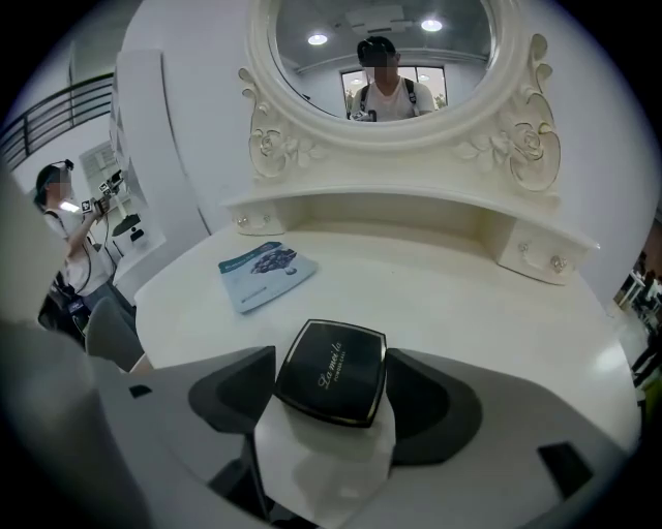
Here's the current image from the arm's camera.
measured depth of pixel (351, 146):
242 mm
foreground pick, the black square makeup compact located at (332, 371) vs pixel (276, 253):
The black square makeup compact located at (332, 371)
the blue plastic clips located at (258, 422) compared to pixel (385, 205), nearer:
Blue plastic clips not found
measured distance pixel (365, 237) to pixel (230, 348):
246 mm
